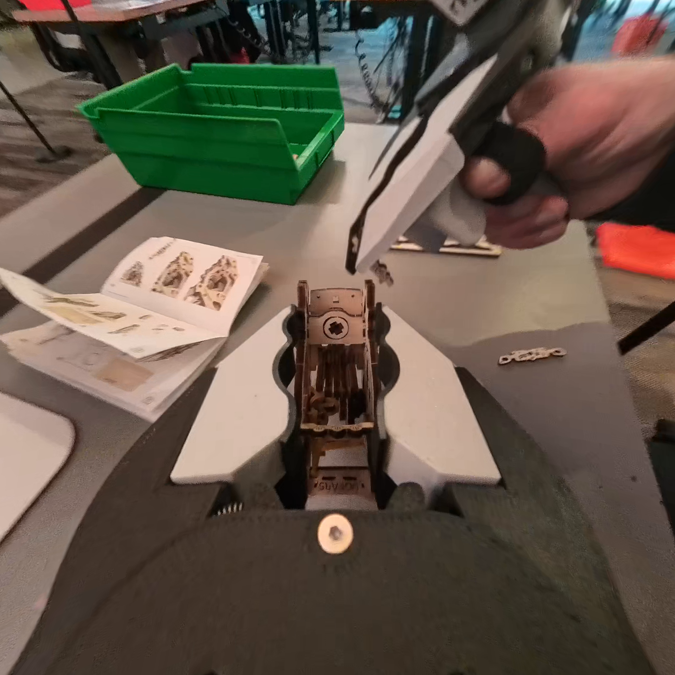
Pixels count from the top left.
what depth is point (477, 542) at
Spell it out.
forty-eight millimetres
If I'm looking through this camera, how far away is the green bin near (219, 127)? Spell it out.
three hundred twenty-four millimetres
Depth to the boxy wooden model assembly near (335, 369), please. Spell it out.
one hundred forty millimetres
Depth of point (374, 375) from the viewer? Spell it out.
one hundred twenty-six millimetres
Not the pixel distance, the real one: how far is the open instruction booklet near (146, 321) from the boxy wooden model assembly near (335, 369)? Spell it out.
two hundred millimetres
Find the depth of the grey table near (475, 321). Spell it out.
two hundred sixty-four millimetres
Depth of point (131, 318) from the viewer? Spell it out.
two hundred forty-seven millimetres
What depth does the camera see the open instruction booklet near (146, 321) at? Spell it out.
two hundred forty-seven millimetres
